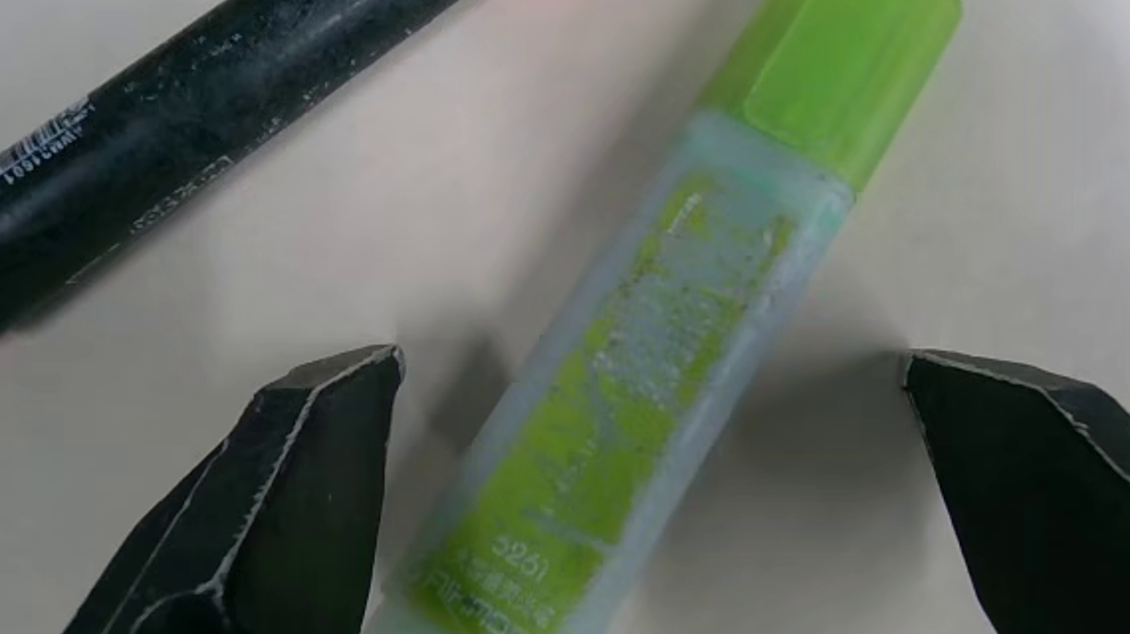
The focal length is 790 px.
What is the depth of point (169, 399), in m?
0.105
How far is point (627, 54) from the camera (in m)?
0.115
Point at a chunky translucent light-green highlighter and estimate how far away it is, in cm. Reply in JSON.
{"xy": [655, 317], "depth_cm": 9.0}
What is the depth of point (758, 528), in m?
0.098
